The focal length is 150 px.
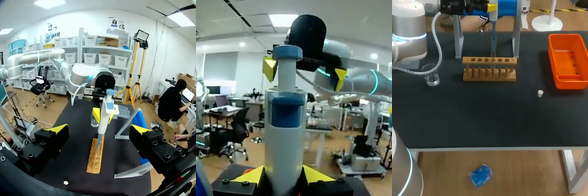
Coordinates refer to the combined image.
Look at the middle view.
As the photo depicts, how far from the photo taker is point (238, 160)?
2.128m

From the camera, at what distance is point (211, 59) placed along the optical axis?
5263 mm

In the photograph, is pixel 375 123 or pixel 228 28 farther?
pixel 228 28

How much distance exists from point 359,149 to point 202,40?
15.291 feet

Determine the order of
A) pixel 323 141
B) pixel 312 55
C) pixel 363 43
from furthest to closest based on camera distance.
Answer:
pixel 363 43, pixel 323 141, pixel 312 55

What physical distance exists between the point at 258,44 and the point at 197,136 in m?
3.272

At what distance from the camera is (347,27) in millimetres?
2909

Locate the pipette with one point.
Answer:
[285,146]

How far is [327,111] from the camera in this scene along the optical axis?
16.174 ft

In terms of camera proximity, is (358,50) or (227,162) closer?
(227,162)

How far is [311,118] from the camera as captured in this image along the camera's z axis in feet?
6.440

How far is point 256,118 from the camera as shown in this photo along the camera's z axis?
400.0cm

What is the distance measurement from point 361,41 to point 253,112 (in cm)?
347.0

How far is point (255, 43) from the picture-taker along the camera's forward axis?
431.2 centimetres

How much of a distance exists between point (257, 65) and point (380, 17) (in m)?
4.196

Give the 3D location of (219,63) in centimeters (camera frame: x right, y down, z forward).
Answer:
(-284.3, -139.2, 525.5)

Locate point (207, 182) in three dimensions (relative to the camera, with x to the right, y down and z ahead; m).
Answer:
(-0.165, 0.159, 0.223)

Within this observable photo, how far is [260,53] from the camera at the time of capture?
518.6 centimetres
